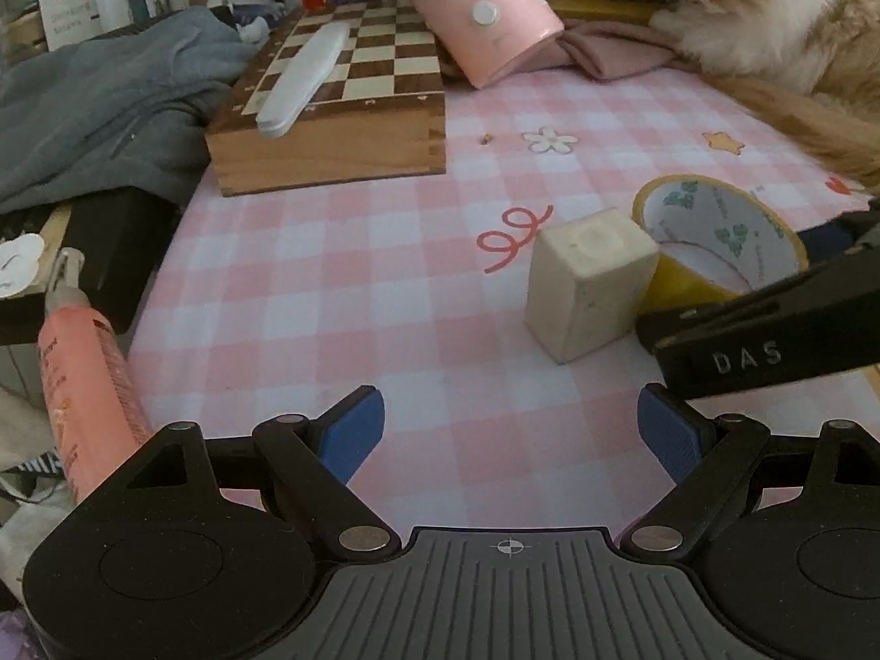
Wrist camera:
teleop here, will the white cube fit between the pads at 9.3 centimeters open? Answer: yes
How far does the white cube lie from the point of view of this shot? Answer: roughly 17.5 centimeters
